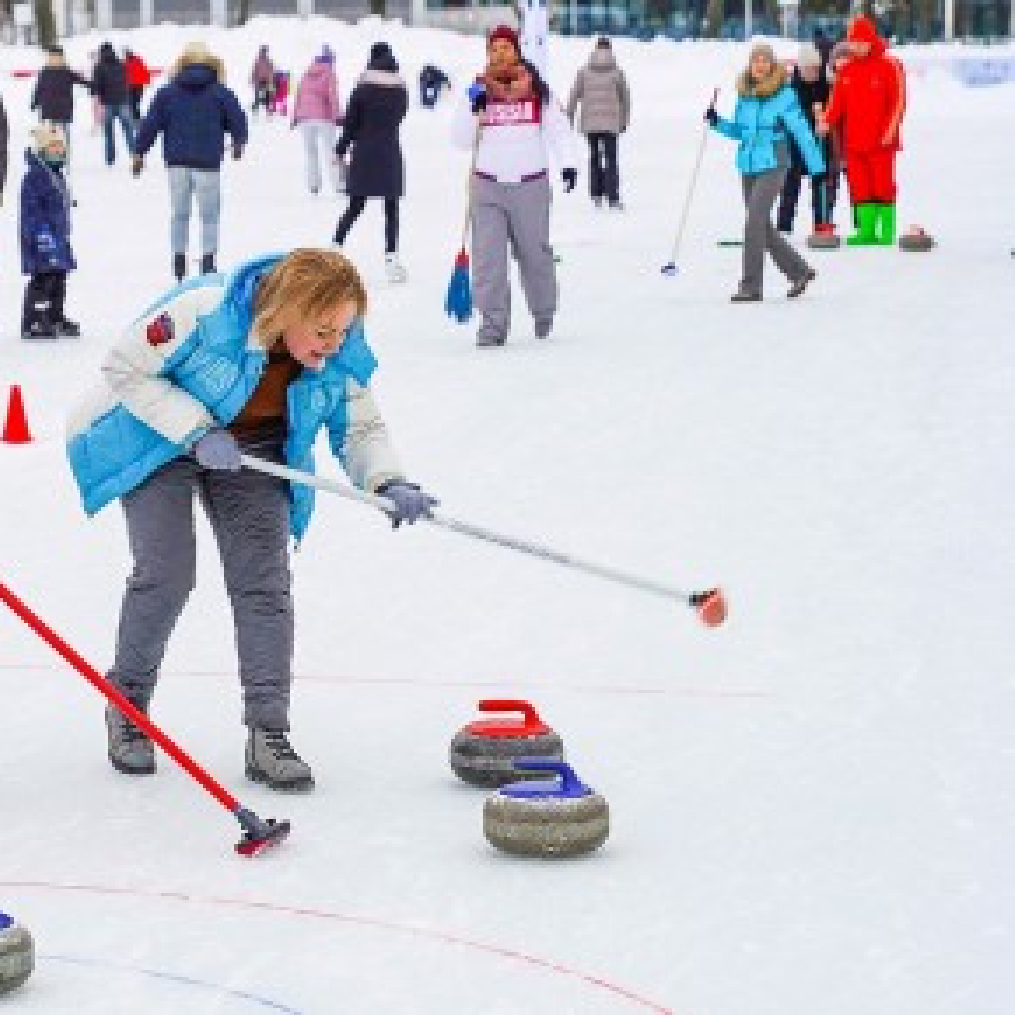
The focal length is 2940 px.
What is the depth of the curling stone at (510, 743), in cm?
630.5
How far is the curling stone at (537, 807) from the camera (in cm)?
570.7
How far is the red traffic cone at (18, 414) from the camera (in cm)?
1185.2
